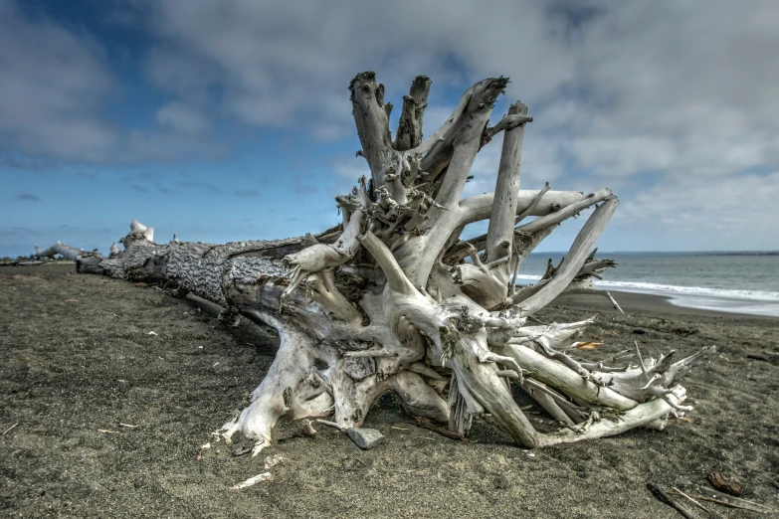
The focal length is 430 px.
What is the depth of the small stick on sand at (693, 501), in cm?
265.4
